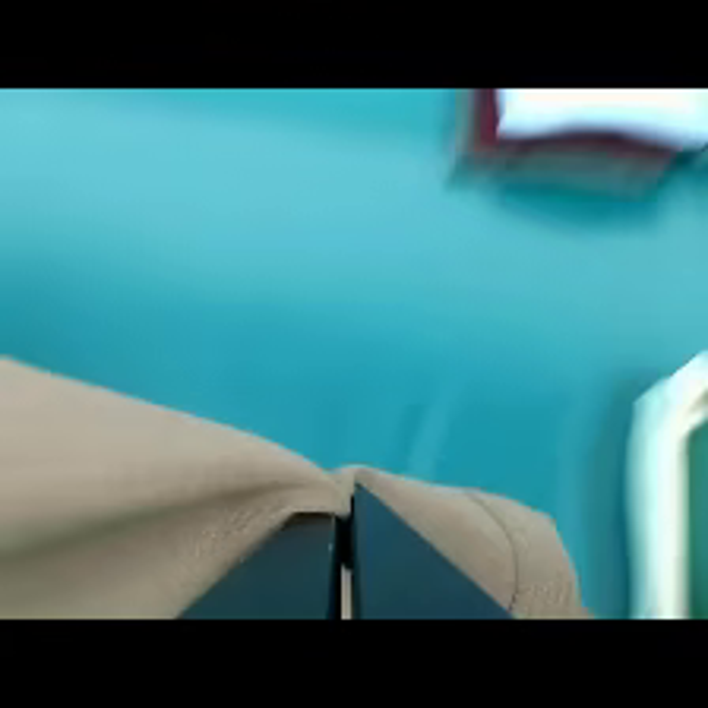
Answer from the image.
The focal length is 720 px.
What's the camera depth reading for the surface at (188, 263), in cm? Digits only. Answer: 67.9
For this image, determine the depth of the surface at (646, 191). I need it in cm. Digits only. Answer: 66.3
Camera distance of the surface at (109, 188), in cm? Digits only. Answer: 72.1
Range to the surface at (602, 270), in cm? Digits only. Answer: 63.1
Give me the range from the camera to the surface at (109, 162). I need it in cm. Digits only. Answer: 73.5
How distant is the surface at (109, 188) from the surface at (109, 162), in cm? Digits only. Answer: 3.3
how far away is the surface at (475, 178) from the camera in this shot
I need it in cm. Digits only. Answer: 68.2
